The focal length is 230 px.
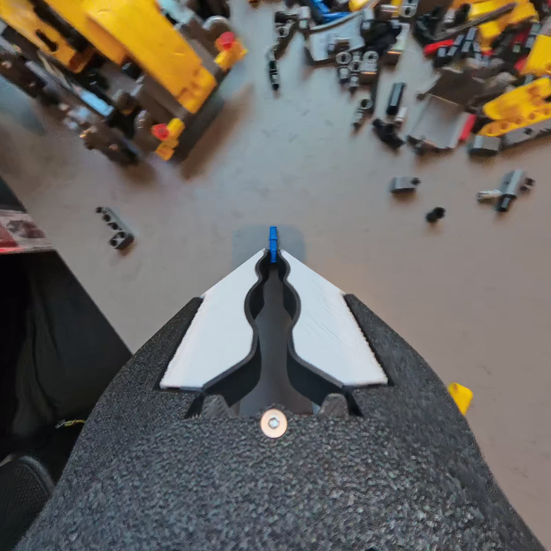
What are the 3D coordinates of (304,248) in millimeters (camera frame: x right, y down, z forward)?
(19, -18, 153)

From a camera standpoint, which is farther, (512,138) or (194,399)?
(512,138)

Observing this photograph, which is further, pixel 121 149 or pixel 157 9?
pixel 121 149

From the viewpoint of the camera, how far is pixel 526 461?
0.14 m

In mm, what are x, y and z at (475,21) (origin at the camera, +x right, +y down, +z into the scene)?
(121, -153, 139)

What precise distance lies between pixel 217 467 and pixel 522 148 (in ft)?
0.73

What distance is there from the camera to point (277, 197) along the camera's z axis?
0.512 feet

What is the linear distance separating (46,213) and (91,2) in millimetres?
132

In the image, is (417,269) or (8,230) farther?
(8,230)

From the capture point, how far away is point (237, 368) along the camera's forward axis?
67mm

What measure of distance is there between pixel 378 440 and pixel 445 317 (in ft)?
0.41

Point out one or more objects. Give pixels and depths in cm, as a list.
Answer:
- small blue pin [273,238]: 14.7 cm

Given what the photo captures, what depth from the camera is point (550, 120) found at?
13.3 cm

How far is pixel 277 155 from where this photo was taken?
157 millimetres

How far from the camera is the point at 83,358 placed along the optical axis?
0.26m

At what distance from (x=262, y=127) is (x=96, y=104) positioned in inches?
3.99

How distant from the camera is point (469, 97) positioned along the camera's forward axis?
0.457 feet

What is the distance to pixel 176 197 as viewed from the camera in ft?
0.53
